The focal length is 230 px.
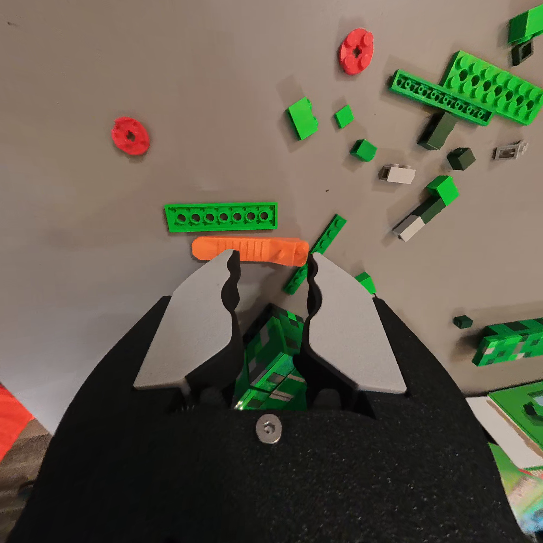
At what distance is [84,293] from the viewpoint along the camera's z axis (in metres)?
0.151

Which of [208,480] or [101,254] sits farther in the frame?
[101,254]

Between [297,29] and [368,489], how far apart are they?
0.537 ft

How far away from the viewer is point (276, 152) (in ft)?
0.418

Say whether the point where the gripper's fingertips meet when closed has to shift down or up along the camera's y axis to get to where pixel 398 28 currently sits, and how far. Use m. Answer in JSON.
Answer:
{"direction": "up", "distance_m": 0.106}

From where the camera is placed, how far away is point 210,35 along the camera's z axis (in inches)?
4.02

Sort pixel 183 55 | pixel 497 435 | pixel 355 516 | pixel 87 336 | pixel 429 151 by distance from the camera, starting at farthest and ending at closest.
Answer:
pixel 497 435 > pixel 87 336 > pixel 429 151 > pixel 183 55 > pixel 355 516

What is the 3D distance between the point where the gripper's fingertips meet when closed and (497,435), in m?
0.293

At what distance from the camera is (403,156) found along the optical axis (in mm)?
137

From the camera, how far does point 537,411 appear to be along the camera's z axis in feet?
0.800

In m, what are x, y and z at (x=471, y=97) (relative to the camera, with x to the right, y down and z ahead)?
(0.108, -0.094, 0.124)

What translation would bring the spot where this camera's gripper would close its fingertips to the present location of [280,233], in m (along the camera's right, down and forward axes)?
(0.005, -0.015, 0.007)

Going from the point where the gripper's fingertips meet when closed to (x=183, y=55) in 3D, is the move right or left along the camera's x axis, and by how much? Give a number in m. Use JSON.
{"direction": "left", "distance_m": 0.040}

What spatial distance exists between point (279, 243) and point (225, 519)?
12.1cm

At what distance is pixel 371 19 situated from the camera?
10.6 cm

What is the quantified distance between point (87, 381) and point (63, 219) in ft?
0.369

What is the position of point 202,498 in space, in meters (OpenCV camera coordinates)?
(-0.012, 0.040, 0.040)

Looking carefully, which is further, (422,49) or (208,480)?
(422,49)

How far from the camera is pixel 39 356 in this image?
169 millimetres

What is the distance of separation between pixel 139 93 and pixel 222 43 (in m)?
0.045

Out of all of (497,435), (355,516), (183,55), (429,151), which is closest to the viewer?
(355,516)

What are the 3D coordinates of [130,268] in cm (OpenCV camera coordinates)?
(-9.2, -0.2, 14.8)

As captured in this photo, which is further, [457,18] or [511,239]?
[511,239]

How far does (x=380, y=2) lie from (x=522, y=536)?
18.1 cm

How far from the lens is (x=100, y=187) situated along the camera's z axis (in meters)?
0.124

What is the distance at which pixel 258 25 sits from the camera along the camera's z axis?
0.102 meters

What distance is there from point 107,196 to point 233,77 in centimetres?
9.1
